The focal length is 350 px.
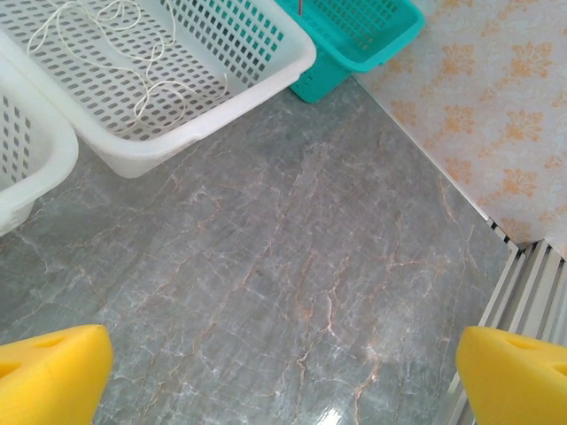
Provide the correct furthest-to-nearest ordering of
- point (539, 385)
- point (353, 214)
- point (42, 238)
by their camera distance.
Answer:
point (353, 214) > point (42, 238) > point (539, 385)

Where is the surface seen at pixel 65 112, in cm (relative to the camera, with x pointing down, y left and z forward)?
(-6.6, 14.0, 22.6)

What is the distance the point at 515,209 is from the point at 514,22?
0.29 metres

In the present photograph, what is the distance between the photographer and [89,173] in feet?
1.06

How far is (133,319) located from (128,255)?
5.5 cm

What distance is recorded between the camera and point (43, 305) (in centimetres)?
26.3

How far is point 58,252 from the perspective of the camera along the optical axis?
0.28m

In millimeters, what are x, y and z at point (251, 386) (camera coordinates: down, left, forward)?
(148, 24, 296)

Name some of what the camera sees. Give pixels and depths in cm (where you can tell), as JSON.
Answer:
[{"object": "white cable", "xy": [132, 62]}, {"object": "ribbed rail", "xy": [532, 283], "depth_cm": 51.3}]

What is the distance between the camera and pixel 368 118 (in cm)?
53.6

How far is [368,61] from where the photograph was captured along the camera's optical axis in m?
0.41

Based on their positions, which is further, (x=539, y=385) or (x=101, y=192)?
(x=101, y=192)

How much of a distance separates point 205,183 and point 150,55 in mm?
175

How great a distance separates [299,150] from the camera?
1.460 feet

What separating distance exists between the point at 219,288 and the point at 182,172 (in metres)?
0.13

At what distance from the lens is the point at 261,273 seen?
0.35 metres

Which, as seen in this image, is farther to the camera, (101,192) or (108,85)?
(108,85)

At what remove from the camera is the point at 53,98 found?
227 millimetres
